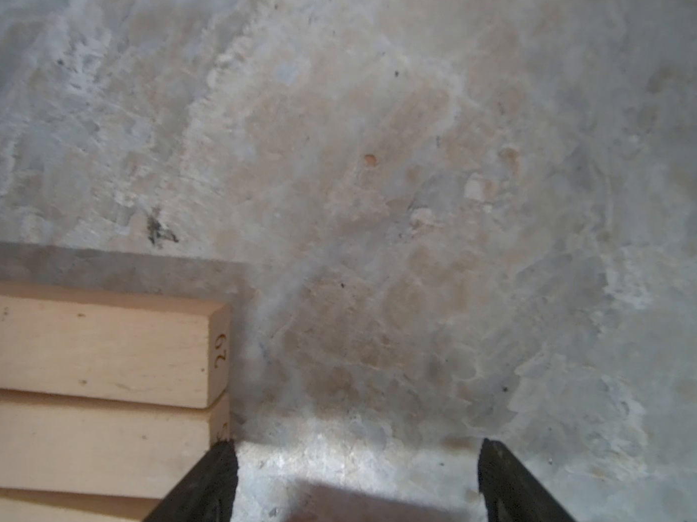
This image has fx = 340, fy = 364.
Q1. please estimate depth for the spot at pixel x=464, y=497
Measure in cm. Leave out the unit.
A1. 10.5

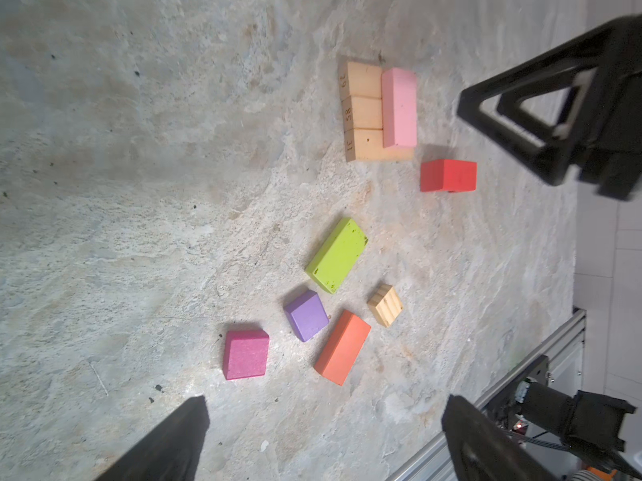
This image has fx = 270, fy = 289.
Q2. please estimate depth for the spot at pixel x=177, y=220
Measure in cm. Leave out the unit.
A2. 18.7

